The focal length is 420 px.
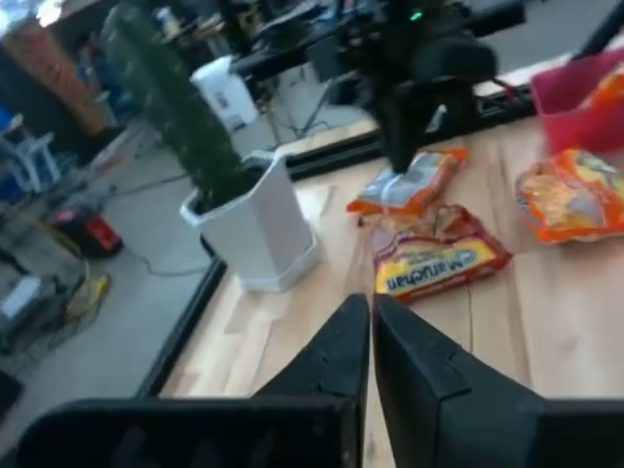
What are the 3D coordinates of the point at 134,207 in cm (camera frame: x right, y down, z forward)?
(-160.4, -24.1, 388.4)

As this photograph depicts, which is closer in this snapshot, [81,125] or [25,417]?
[25,417]

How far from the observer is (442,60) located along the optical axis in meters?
0.30

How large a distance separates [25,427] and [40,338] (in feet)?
2.58

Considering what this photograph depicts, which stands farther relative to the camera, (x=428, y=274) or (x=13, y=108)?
(x=13, y=108)

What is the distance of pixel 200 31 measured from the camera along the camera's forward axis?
4333 millimetres

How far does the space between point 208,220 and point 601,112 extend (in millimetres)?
448

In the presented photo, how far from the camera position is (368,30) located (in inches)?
13.26

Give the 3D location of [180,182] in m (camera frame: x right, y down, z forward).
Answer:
(-1.184, -0.462, 3.848)

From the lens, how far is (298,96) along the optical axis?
13.329 ft

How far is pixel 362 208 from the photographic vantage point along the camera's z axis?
582 millimetres

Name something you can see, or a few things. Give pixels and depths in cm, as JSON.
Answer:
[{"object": "red packet", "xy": [438, 265], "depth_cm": 41.4}]

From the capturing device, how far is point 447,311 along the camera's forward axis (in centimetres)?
40.4

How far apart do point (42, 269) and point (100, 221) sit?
705mm

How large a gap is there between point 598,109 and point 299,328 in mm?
406

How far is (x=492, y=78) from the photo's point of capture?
1.035ft

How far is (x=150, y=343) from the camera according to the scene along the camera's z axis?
7.075 ft
